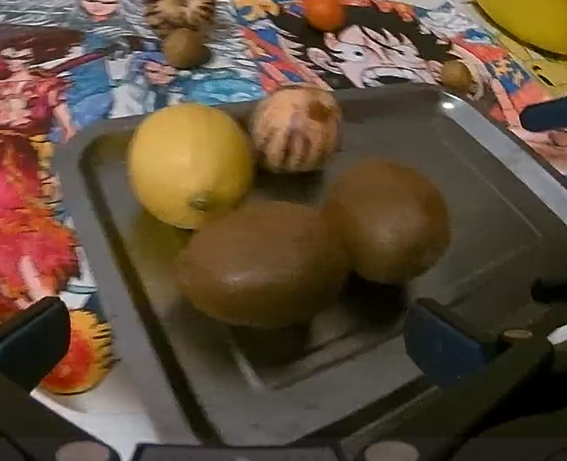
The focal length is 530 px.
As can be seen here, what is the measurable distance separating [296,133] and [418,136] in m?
0.127

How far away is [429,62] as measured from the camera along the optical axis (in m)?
0.441

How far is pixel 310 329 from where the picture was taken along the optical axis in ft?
0.739

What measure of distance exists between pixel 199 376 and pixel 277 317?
0.125 ft

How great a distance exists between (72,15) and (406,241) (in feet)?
0.961

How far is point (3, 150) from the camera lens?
0.777 ft

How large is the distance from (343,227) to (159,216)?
80mm

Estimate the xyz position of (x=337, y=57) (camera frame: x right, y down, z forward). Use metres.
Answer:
(0.045, -0.138, 0.404)

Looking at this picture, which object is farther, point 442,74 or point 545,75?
point 545,75

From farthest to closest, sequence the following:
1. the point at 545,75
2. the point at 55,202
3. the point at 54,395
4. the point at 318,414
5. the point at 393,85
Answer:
the point at 545,75 → the point at 393,85 → the point at 55,202 → the point at 318,414 → the point at 54,395

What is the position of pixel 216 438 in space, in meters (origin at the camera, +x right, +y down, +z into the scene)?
(-0.023, 0.076, 0.179)

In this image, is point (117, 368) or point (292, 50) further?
point (292, 50)

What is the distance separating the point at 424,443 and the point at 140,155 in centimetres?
17.9

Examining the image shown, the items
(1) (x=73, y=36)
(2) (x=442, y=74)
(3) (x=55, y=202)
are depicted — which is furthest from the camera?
(2) (x=442, y=74)

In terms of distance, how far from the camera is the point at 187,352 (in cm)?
20.2

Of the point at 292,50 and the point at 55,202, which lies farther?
the point at 292,50

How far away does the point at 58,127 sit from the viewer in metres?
0.262

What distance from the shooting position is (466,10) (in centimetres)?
57.8

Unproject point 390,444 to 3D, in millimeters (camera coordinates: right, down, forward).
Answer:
(15, 29, 66)

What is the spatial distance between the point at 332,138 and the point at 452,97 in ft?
0.531

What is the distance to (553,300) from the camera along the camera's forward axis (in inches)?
8.69

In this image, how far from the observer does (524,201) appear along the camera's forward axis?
13.04 inches

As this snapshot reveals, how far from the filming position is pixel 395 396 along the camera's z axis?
0.213 metres
